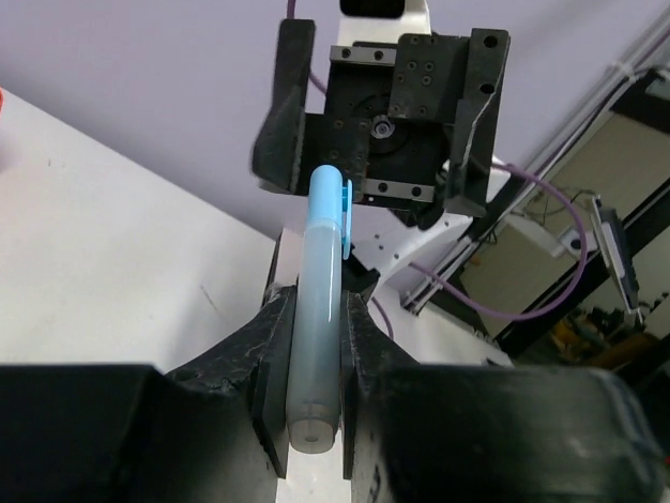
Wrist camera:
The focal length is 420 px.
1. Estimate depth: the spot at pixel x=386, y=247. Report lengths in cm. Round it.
About 51 centimeters from the camera.
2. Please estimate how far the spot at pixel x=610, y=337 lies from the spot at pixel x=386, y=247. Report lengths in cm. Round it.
Looks like 474 centimeters.
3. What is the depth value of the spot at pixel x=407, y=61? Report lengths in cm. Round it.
The depth is 24 centimeters.
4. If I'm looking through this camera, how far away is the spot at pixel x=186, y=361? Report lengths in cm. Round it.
Somewhere near 44 centimeters.
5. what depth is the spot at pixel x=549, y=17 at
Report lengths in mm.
It's 617 millimeters away.
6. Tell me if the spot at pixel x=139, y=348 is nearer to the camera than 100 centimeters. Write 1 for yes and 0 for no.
1
